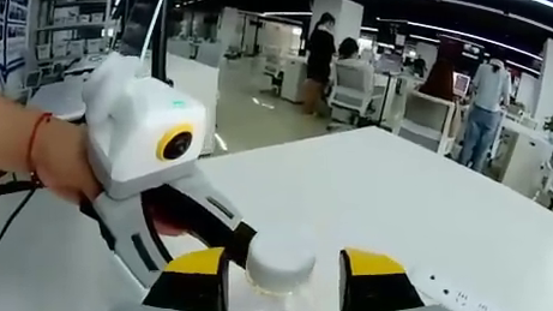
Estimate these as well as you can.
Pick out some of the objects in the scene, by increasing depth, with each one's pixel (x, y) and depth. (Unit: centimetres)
- white office chair: [426, 121]; 178.4 cm
- computer monitor: [461, 82]; 250.2 cm
- white office chair: [354, 96]; 273.0 cm
- white office chair: [271, 63]; 470.0 cm

